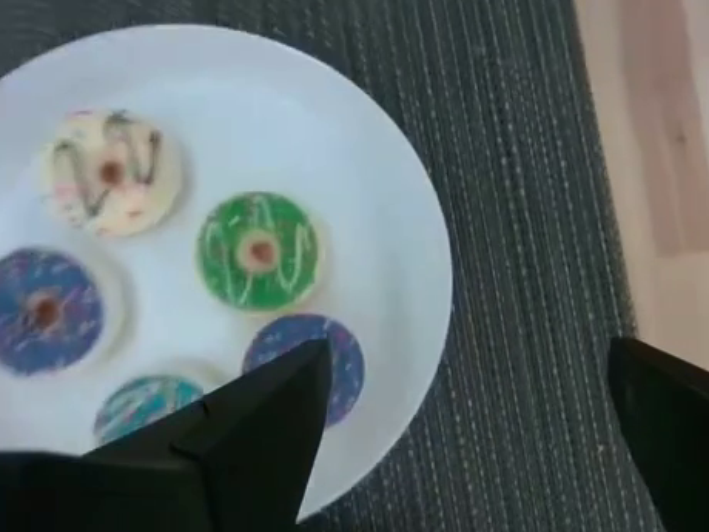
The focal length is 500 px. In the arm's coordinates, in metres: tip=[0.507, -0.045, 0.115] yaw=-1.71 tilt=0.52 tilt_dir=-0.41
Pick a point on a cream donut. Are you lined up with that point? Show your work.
Cream donut: at (108, 170)
Going straight down, the gripper lands at: (420, 360)
Gap right in the picture ≈ -0.118 m
Gap up in the picture ≈ 0.069 m
Picture right, in the arm's axes = (cos(yaw), sin(yaw)) = (cos(-1.71), sin(-1.71)) = (-0.139, -0.990)
Picture up, in the arm's axes = (-sin(yaw), cos(yaw)) = (0.990, -0.139)
Move = gap right × picture right + gap up × picture up = -0.118 × (-0.139, -0.990) + 0.069 × (0.990, -0.139) = (0.085, 0.107) m
New position = tip + move = (0.507, -0.045) + (0.085, 0.107) = (0.592, 0.062) m
Distance to move = √(0.085² + 0.107²) = 0.137 m
Lined up (within 0.02 m)? 0.137 ≥ 0.02, so no
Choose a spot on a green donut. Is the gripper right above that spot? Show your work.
Green donut: at (261, 252)
Going straight down, the gripper lands at: (420, 360)
Gap right in the picture ≈ -0.062 m
Gap up in the picture ≈ 0.041 m
Picture right, in the arm's axes = (cos(yaw), sin(yaw)) = (cos(-1.71), sin(-1.71)) = (-0.139, -0.990)
Picture up, in the arm's axes = (-sin(yaw), cos(yaw)) = (0.990, -0.139)
Move = gap right × picture right + gap up × picture up = -0.062 × (-0.139, -0.990) + 0.041 × (0.990, -0.139) = (0.049, 0.056) m
New position = tip + move = (0.507, -0.045) + (0.049, 0.056) = (0.556, 0.011) m
Distance to move = √(0.049² + 0.056²) = 0.074 m
Lined up (within 0.02 m)? 0.074 ≥ 0.02, so no
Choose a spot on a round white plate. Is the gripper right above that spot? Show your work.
Round white plate: at (379, 195)
Going straight down, the gripper lands at: (420, 360)
Gap right in the picture ≈ -0.016 m
Gap up in the picture ≈ 0.070 m
Picture right, in the arm's axes = (cos(yaw), sin(yaw)) = (cos(-1.71), sin(-1.71)) = (-0.139, -0.990)
Picture up, in the arm's axes = (-sin(yaw), cos(yaw)) = (0.990, -0.139)
Move = gap right × picture right + gap up × picture up = -0.016 × (-0.139, -0.990) + 0.070 × (0.990, -0.139) = (0.072, 0.006) m
New position = tip + move = (0.507, -0.045) + (0.072, 0.006) = (0.579, -0.039) m
Distance to move = √(0.072² + 0.006²) = 0.072 m
Lined up (within 0.02 m)? 0.072 ≥ 0.02, so no
